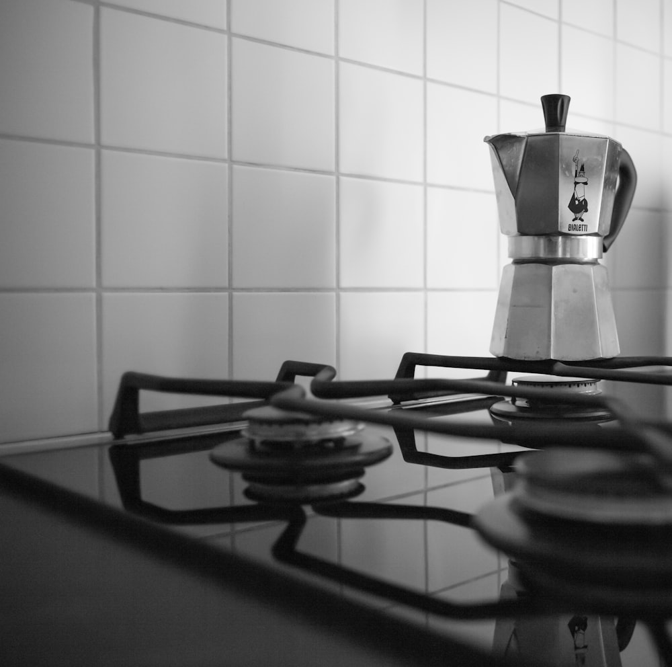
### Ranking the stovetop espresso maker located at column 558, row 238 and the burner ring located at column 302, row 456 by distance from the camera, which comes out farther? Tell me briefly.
The more distant is the stovetop espresso maker.

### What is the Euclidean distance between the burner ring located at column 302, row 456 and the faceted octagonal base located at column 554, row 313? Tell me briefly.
About 0.361 meters.

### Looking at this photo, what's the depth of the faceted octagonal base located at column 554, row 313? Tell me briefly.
The depth is 0.941 meters.

